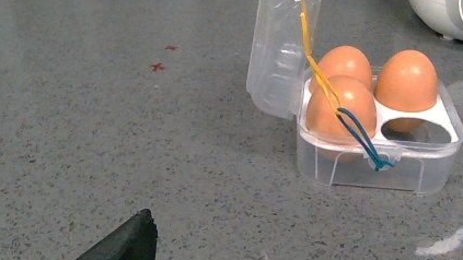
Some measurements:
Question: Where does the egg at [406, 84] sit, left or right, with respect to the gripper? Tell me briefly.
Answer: The egg at [406, 84] is positioned to the gripper's right.

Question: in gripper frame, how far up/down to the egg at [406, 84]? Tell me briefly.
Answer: Move the gripper 4.3 cm down.

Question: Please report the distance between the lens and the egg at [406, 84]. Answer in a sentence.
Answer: The camera sees the egg at [406, 84] at a depth of 28.1 cm.

